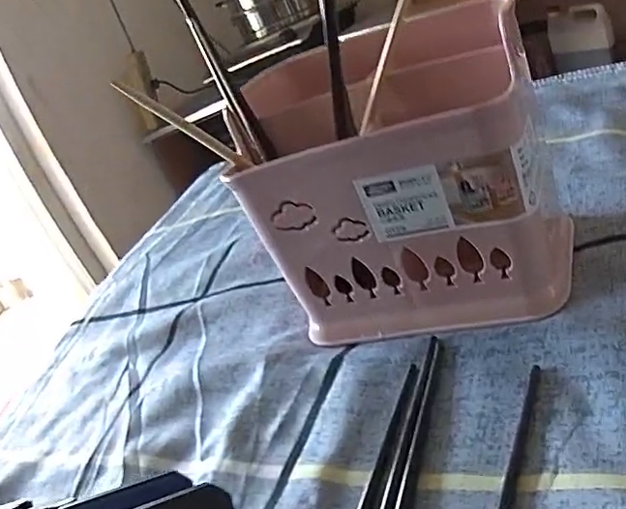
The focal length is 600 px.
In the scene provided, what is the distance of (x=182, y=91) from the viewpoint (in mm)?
1768

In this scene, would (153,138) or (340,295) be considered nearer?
(340,295)

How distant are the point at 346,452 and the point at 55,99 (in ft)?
4.861

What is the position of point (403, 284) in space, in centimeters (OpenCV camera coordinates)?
(4.5, 1.5, 29.2)

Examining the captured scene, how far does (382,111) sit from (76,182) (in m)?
1.383

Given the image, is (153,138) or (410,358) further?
(153,138)

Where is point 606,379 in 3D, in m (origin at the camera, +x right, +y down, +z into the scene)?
(0.115, 0.048, 0.211)

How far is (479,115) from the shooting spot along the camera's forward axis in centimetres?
22.7

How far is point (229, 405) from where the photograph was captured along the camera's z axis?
0.319 m

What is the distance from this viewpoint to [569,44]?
1371mm

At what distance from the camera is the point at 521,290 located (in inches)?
10.55

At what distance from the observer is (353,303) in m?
0.312

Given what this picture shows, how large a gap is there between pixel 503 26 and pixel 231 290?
0.874 ft

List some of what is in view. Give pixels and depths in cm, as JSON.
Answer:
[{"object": "pink plastic basket", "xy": [431, 226], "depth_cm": 26.7}]

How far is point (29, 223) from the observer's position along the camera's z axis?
1584 millimetres

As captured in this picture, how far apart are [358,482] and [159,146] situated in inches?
63.18

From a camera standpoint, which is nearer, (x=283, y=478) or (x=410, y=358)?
(x=283, y=478)

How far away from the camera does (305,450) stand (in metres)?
0.262
